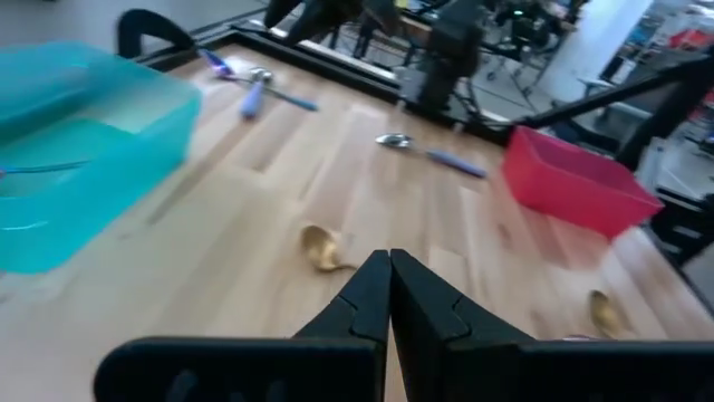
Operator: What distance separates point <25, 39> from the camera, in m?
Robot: 2.14 m
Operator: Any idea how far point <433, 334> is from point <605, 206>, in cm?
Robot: 51 cm
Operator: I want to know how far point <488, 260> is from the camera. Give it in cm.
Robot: 37 cm
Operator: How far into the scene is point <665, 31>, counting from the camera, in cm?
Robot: 392 cm
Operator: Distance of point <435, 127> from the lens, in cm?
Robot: 62 cm
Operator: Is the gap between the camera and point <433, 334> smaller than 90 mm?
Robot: Yes
